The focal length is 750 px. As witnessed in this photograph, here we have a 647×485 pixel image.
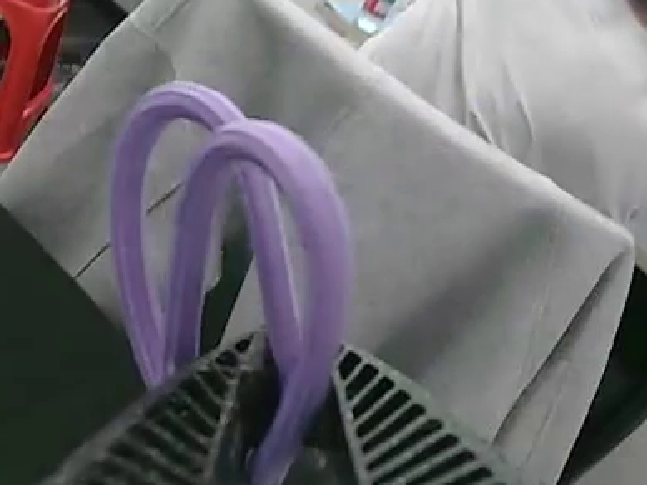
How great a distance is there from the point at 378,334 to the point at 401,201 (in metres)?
0.133

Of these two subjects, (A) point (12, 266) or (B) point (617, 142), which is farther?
(B) point (617, 142)

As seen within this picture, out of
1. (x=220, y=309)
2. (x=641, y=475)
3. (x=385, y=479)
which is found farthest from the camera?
(x=641, y=475)

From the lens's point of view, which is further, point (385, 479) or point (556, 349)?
point (556, 349)

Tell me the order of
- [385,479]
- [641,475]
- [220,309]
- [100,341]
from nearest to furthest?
[385,479] → [100,341] → [220,309] → [641,475]

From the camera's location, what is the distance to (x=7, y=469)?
432 millimetres

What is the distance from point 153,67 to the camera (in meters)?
0.651

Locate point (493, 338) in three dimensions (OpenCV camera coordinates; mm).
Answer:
(156, 88, 681)

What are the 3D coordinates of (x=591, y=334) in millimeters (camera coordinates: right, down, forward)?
(245, 85, 677)

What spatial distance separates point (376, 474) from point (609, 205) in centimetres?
77.0

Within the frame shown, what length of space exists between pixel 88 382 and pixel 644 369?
143.0 centimetres

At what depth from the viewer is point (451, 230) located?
0.636 metres

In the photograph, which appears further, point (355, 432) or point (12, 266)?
point (12, 266)

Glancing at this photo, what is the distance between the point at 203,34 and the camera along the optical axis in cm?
63.3

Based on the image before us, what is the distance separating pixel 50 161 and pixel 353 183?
270 millimetres

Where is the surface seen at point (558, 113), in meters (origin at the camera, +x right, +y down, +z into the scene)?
(0.239, -0.132, 0.751)

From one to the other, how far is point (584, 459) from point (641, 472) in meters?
0.126

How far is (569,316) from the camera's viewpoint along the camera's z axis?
66.1 cm

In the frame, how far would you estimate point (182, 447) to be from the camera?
0.101m

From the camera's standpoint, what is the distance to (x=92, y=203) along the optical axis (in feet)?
2.244

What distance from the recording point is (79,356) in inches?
19.98

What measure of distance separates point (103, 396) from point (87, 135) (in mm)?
272

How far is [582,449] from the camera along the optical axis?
5.629 ft
